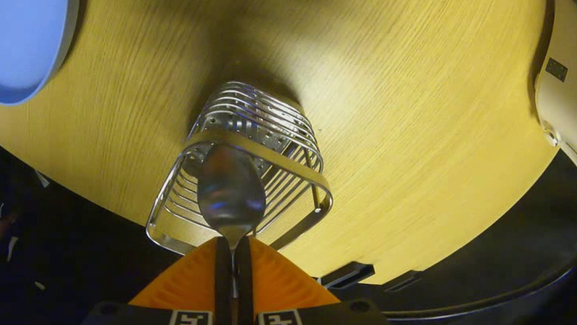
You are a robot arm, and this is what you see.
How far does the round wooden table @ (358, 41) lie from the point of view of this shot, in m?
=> I'd say 0.156m.
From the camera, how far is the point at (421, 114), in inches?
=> Estimated at 7.6in.
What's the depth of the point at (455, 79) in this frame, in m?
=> The camera is 0.173m from the point at (455, 79).
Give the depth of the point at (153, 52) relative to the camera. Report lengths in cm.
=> I'd say 15.2cm.
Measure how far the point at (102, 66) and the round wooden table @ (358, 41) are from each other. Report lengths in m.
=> Just about 0.193m.
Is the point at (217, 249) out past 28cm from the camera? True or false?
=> False.
